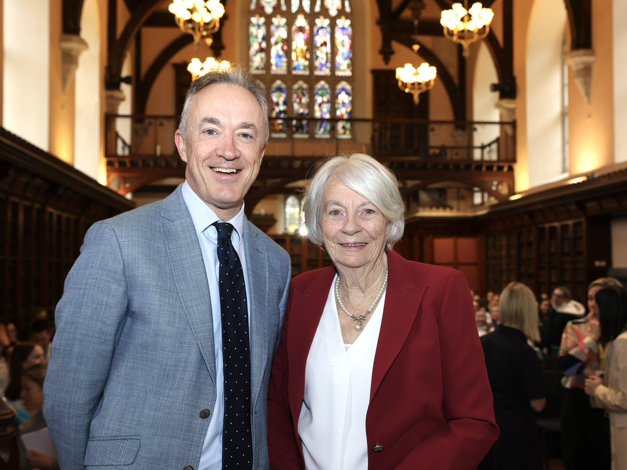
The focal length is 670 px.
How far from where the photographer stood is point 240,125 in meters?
1.88

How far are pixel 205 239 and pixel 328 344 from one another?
0.50 meters

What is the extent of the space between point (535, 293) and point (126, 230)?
1315 cm

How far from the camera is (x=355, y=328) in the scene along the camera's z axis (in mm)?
2071

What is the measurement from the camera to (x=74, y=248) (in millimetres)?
11944

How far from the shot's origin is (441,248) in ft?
58.5

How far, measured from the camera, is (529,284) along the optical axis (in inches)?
558

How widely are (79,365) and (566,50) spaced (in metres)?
14.8

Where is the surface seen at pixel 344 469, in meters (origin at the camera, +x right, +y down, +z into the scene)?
(0.09, 0.67, 1.90)

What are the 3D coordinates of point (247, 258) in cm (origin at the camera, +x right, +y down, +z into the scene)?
(-20, 7, 199)

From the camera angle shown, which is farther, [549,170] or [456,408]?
[549,170]

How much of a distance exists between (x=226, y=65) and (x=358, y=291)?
2.65ft

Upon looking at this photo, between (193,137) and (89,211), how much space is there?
11.4 meters

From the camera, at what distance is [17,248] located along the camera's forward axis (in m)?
8.79

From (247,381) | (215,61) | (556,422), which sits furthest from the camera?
(215,61)

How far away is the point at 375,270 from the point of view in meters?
2.12

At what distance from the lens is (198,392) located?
1.72 meters

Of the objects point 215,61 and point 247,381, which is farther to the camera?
point 215,61

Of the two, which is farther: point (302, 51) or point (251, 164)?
point (302, 51)

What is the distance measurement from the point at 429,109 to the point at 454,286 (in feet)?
66.6

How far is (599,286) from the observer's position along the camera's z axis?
4000 mm

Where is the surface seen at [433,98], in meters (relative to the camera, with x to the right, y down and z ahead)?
(3.87, -4.41, 21.55)

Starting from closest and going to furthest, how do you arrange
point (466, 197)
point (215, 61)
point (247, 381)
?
1. point (247, 381)
2. point (215, 61)
3. point (466, 197)
